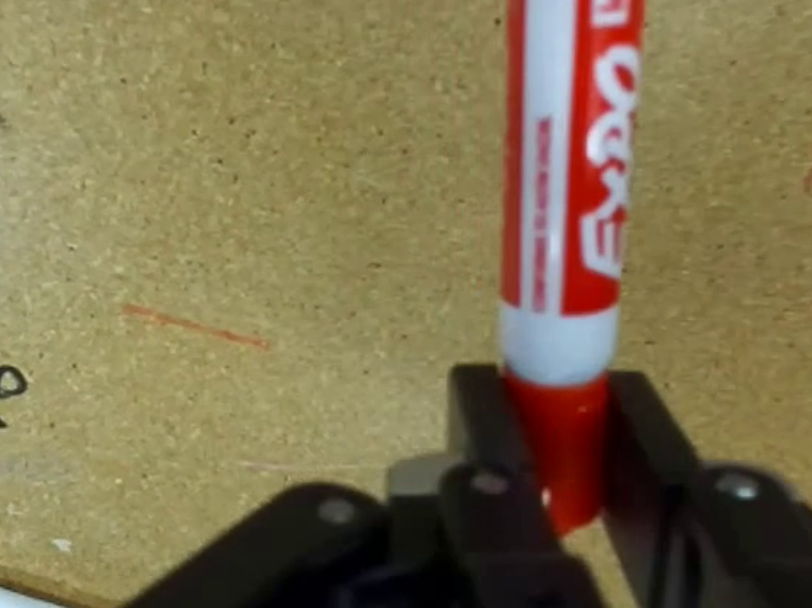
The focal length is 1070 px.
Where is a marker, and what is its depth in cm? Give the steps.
Location: (576, 77)
Opposite edges: (506, 152), (631, 161)
Apparent span = sqrt((631 - 506)^2 + (161 - 152)^2) = 125 px
True span: about 1.7 cm
Depth = focal length * true span / apparent span = 1070 * 1.7 / 125 = 14.6 cm
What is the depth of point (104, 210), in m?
0.346
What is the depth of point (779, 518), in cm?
12.1
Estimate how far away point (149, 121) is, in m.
0.334
